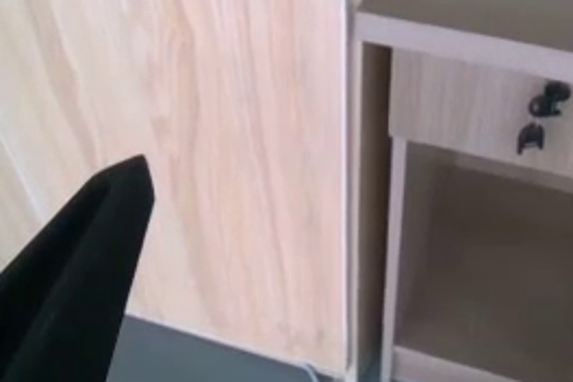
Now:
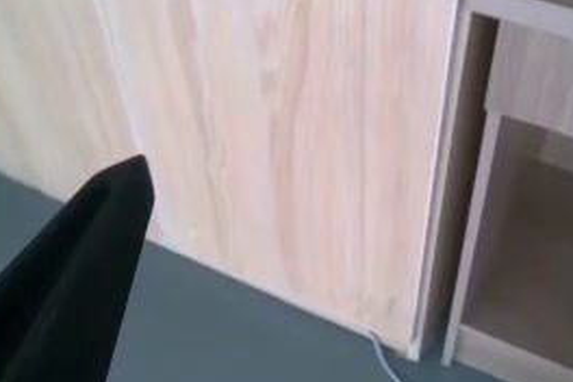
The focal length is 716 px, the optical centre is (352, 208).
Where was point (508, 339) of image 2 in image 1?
[443, 355]
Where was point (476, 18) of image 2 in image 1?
[368, 47]
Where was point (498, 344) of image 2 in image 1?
[434, 360]
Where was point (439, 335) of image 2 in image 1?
[374, 358]
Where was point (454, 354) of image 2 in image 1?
[392, 375]
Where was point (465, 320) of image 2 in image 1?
[398, 341]
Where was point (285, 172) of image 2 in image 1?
[192, 216]
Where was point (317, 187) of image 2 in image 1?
[228, 228]
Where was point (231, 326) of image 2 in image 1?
[158, 375]
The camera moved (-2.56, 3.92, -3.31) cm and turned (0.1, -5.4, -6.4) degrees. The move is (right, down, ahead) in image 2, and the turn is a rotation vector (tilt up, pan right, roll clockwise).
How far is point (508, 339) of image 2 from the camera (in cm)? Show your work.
In image 1: (443, 355)
Lens distortion: small
Corrected for the turn = (443, 355) rotated by (-0.1, 5.4, 6.4) degrees = (495, 372)
Disparity in y = 372 − 339 = 33 px
Pixels from centre = 372 − 208 = 164 px
Depth = (focal length × move down − pixels from centre × move ahead) ÷ disparity = (716 × 3.92 − 164 × (-3.31)) ÷ 33 = (2806.72 − (-542.84)) ÷ 33 = 3349.56 ÷ 33 = 101.5 cm
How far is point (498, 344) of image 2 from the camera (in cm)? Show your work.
In image 1: (434, 360)
Lens distortion: small
Corrected for the turn = (434, 360) rotated by (-0.1, 5.4, 6.4) degrees = (485, 376)
Disparity in y = 376 − 344 = 32 px
Pixels from centre = 376 − 208 = 168 px
Depth = (focal length × move down − pixels from centre × move ahead) ÷ disparity = (716 × 3.92 − 168 × (-3.31)) ÷ 32 = (2806.72 − (-556.08)) ÷ 32 = 3362.8 ÷ 32 = 105.1 cm
